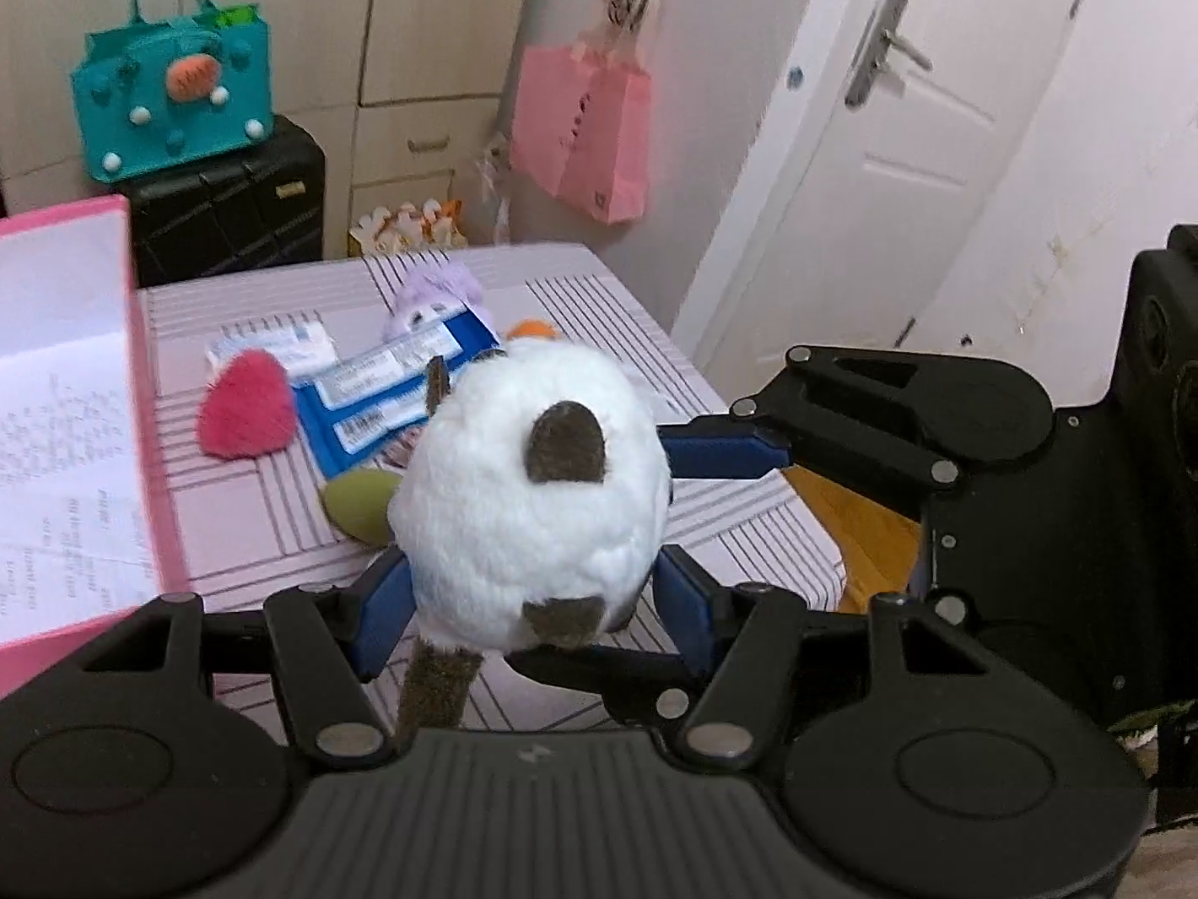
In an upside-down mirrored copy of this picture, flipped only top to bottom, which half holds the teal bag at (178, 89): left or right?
left
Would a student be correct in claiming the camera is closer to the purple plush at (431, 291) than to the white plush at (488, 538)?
no
